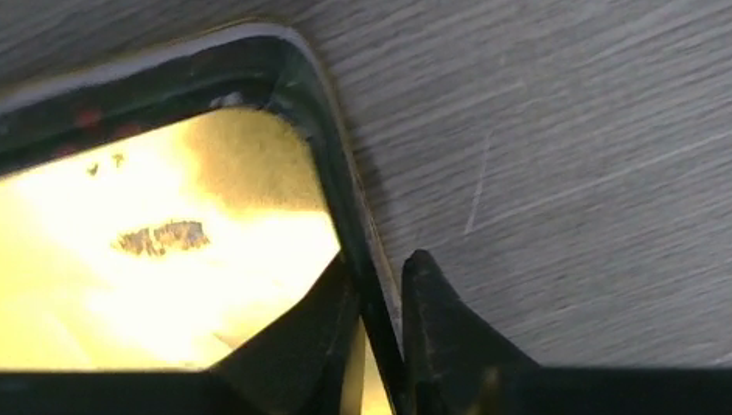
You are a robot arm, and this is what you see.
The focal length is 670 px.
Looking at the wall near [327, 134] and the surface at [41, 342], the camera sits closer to the wall near [327, 134].
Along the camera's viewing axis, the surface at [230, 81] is 15.2 cm out.
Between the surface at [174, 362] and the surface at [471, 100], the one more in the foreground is the surface at [471, 100].
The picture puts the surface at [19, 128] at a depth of 15.7 cm.
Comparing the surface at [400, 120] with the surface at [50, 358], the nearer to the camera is the surface at [400, 120].
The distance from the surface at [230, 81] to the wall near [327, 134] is 2.5 cm.
